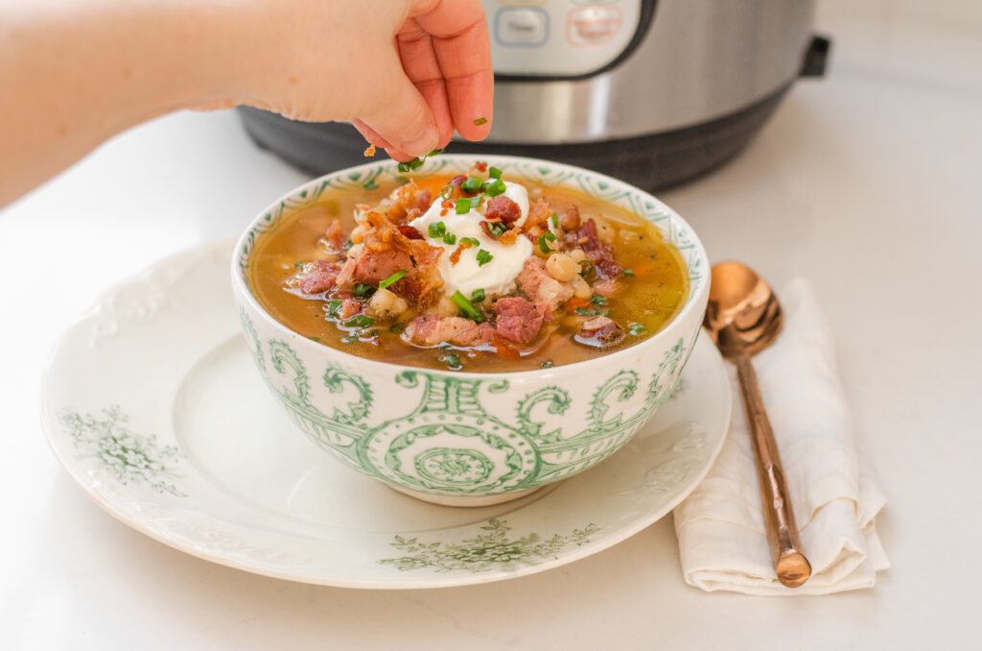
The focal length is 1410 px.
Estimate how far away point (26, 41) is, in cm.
35.4
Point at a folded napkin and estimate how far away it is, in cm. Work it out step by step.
Location: (807, 473)
Edge pixels: (769, 594), (810, 287)
Apparent size = √((810 - 769)² + (594 - 287)²) = 310 px
Actual size ≈ 10.5 cm
Depth = focal length × actual size / apparent size = 1410 × 10.5 / 310 = 47.8 cm
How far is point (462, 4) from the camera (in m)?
0.47
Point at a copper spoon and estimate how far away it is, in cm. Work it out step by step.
Location: (738, 342)
Edge pixels: (730, 262), (794, 587)
Apparent size = √((794 - 730)² + (587 - 262)²) = 331 px
Actual size ≈ 13.3 cm
Depth = focal length × actual size / apparent size = 1410 × 13.3 / 331 = 56.7 cm
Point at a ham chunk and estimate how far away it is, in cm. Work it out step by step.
Location: (448, 331)
Edge pixels: (406, 328), (493, 333)
Apparent size = √((493 - 406)² + (333 - 328)²) = 87 px
Actual size ≈ 2.8 cm
Depth = focal length × actual size / apparent size = 1410 × 2.8 / 87 = 45.4 cm
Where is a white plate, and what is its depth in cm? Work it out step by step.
Location: (292, 497)
Edge pixels: (42, 404), (666, 513)
Apparent size = √((666 - 42)² + (513 - 404)²) = 633 px
Actual size ≈ 21.6 cm
Depth = focal length × actual size / apparent size = 1410 × 21.6 / 633 = 48.1 cm
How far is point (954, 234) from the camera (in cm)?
69.5
